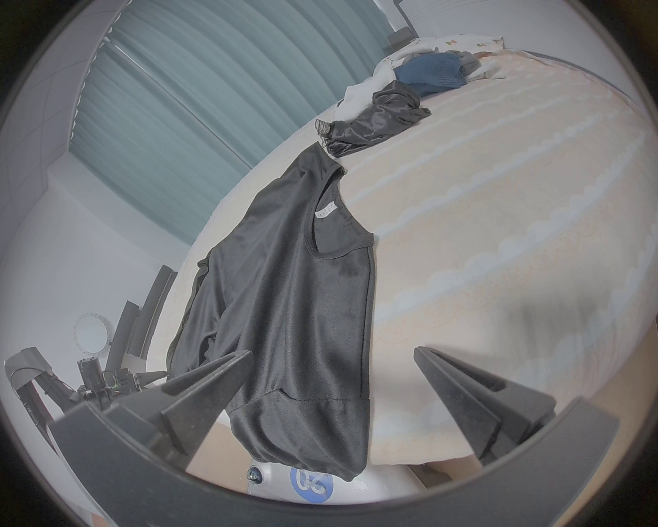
Is the camera more than 0.28 m away from the surface at [338, 237]? Return JSON. Answer: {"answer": false}
I'd like the distance from the camera to the surface at [425, 401]. (Unit: m) Return JSON. Answer: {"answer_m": 0.079}
How big is the depth gap between the surface at [262, 109] and the surface at [269, 200] (m)? Return JSON. Answer: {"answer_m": 0.748}
How far off is the surface at [397, 271] from whoever took this picture (m)? Return JSON. Answer: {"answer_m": 0.134}
Compute the depth of the surface at [337, 125] in camera coordinates. (Unit: m) Return JSON. Answer: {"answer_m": 0.297}
Compute the depth of the surface at [340, 288] in camera coordinates. (Unit: m) Return JSON. Answer: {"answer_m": 0.156}
If you stretched a string from the surface at [337, 125] straight to the surface at [397, 271], how long would it be (m)? Return JSON. Answer: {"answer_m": 0.325}
